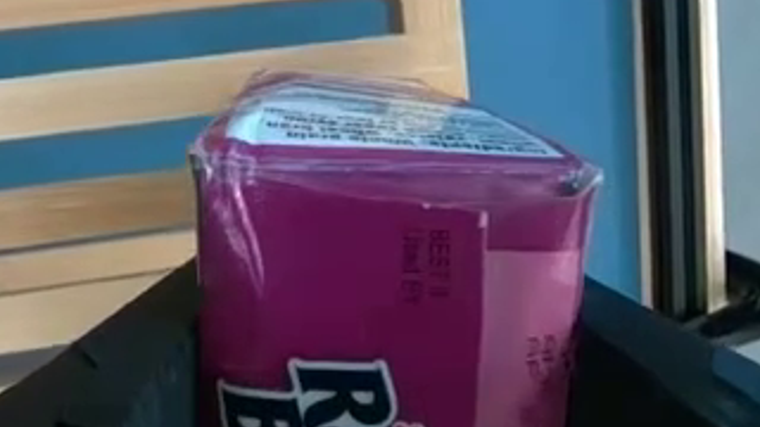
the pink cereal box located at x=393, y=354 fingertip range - 30 mm
